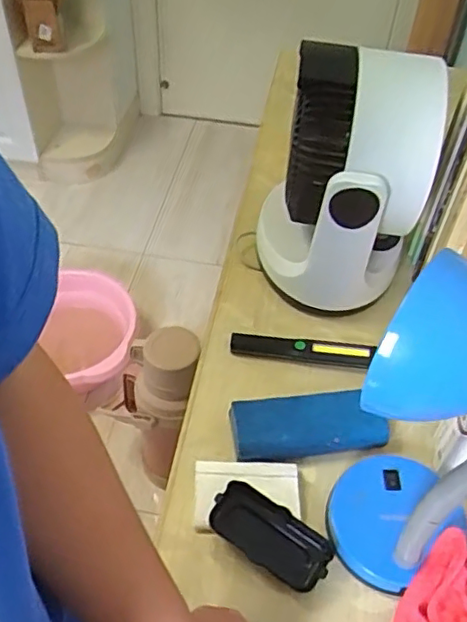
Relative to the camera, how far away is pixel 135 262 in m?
1.933

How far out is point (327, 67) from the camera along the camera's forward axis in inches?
26.33

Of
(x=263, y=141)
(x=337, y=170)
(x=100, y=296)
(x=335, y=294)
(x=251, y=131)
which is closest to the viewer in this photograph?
(x=337, y=170)

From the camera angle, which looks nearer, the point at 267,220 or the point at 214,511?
the point at 214,511

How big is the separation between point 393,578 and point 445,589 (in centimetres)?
4.2

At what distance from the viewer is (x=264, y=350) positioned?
689 millimetres

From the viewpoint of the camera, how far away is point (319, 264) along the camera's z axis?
69.4cm

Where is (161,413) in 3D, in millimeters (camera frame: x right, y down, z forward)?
(-133, 190, 1111)

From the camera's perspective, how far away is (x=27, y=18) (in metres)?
1.722

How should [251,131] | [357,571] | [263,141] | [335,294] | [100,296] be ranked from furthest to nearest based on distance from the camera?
[251,131]
[100,296]
[263,141]
[335,294]
[357,571]

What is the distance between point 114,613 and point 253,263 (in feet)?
1.761

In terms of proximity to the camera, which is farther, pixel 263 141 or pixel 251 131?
pixel 251 131

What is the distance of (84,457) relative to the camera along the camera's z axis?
32.4cm

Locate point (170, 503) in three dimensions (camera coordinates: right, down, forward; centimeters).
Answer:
(-6.0, 18.4, 57.0)

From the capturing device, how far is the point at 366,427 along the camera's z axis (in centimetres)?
60.9

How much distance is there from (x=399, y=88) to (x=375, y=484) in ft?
1.367

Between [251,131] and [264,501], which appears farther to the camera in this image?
[251,131]

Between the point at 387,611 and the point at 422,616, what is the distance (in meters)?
0.033

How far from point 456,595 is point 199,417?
11.42 inches

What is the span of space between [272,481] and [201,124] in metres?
1.893

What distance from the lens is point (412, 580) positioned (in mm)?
505

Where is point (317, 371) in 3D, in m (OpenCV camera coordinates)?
(0.095, 0.068, 0.676)

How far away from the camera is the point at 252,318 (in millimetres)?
740
